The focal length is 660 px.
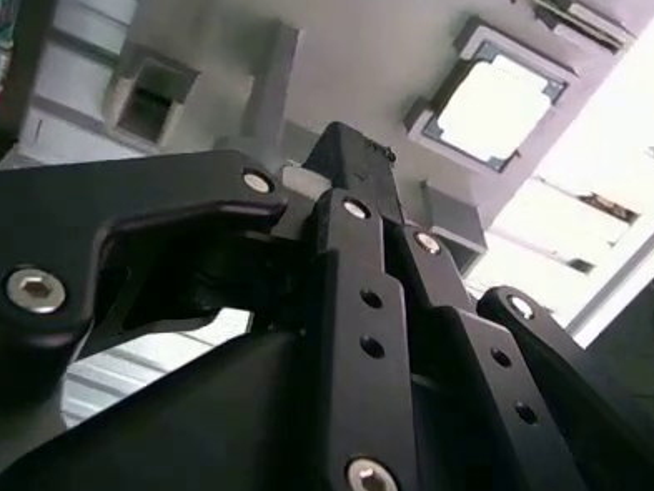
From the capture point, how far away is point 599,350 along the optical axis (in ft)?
5.089

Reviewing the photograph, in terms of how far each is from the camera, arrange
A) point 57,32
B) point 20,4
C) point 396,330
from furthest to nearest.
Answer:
point 57,32 > point 20,4 > point 396,330

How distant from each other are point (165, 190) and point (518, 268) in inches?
12.95

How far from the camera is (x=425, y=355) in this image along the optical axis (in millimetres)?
108

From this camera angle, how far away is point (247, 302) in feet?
0.384

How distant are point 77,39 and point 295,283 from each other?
259 mm

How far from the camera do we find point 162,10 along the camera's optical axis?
301 mm

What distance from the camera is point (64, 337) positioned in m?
0.069

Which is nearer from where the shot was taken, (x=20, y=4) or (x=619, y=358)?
(x=20, y=4)

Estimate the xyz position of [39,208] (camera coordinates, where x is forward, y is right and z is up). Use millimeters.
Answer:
(83, -37, 5)

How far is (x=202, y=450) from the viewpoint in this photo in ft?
0.231

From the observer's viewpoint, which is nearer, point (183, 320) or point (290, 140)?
point (183, 320)

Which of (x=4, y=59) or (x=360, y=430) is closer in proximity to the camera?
(x=360, y=430)

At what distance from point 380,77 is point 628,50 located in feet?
0.396

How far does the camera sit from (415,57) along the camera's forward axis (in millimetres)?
314

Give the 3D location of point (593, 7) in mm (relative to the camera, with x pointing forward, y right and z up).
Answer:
(297, 122, 109)

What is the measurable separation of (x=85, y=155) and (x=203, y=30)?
4.01 inches

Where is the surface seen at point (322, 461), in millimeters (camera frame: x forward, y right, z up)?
(66, -1, -21)

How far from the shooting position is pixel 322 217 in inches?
4.71

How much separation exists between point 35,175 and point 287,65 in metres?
0.191

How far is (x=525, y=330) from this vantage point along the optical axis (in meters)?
0.116

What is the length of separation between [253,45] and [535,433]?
26.3 cm

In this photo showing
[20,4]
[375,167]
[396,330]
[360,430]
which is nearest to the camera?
[360,430]
